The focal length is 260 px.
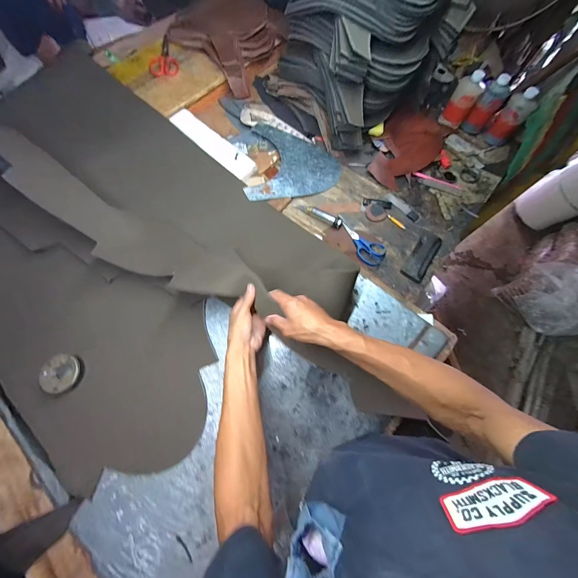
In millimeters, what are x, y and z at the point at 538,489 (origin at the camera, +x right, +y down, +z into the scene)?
(206, 166, 214)

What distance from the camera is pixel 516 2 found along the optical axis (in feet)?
2.453

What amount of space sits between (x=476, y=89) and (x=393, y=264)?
59.0 cm

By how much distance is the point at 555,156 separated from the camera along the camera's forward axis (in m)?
0.910

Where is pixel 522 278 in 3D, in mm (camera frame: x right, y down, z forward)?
(1299, -60, 1439)

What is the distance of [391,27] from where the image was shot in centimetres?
55.4

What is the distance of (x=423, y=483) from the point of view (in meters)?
0.275

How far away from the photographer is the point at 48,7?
125.3 cm

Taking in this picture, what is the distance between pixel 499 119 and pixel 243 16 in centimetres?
85.7

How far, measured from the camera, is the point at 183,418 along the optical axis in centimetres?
58.9

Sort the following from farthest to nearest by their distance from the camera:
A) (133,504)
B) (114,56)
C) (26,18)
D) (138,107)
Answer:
(26,18), (114,56), (138,107), (133,504)

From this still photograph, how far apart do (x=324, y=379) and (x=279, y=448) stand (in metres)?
0.159

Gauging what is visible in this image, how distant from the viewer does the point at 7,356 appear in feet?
1.816

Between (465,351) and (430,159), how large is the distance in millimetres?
1164

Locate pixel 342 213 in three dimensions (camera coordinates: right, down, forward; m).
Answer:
(0.152, -0.213, 0.730)

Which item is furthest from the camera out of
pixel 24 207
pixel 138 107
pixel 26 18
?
pixel 26 18

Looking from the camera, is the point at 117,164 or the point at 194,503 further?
the point at 117,164

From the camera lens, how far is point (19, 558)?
439mm

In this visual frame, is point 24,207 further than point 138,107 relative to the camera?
No

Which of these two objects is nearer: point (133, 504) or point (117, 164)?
point (133, 504)

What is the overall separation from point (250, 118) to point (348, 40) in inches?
14.16

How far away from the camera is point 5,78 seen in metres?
1.542

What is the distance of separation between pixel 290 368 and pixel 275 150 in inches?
25.88
